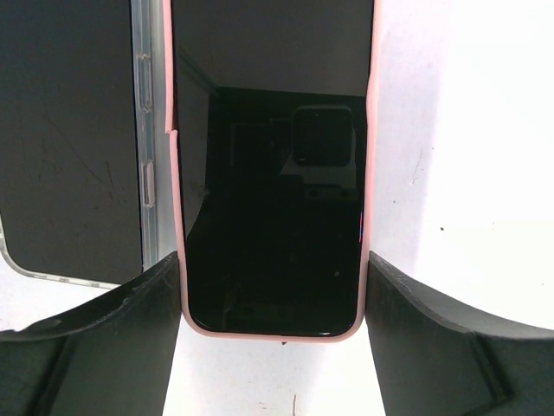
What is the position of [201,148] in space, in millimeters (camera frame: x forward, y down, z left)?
(122, -22, 29)

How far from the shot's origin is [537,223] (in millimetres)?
138

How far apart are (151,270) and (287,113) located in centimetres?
7.2

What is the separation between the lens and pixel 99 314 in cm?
7.9

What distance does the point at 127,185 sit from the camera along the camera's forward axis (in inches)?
5.54

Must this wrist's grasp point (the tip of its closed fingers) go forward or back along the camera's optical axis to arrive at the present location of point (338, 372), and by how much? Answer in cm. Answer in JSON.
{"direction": "forward", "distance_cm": 2.2}

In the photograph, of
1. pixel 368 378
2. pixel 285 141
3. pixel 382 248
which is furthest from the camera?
pixel 368 378

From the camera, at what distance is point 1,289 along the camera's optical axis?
17.8cm

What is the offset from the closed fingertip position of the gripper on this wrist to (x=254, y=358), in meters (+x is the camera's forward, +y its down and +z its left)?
(0.025, 0.058, 0.011)

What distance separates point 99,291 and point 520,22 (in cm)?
21.0

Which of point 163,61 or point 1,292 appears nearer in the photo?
point 163,61

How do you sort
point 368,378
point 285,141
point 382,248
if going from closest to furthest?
point 285,141
point 382,248
point 368,378

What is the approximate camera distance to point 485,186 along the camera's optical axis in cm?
13.5

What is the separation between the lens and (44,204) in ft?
0.48

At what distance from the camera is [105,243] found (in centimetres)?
15.1

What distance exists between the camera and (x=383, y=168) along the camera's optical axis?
5.41 inches

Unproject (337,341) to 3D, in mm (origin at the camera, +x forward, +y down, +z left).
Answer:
(131, 51, -22)

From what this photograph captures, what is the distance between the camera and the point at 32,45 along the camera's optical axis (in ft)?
0.41

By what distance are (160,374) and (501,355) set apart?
95 millimetres

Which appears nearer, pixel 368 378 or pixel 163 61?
pixel 163 61

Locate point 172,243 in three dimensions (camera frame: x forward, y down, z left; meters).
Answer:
(0.157, 0.015, 0.050)

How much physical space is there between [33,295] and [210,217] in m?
0.12

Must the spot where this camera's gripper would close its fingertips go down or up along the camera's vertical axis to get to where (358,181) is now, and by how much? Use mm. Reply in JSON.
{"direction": "up", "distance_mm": 28}

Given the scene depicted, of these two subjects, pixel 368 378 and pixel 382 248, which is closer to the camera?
pixel 382 248

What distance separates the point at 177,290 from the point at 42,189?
7.9 centimetres

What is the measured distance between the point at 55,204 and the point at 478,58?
0.590 feet

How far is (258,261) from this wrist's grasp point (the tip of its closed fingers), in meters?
0.02
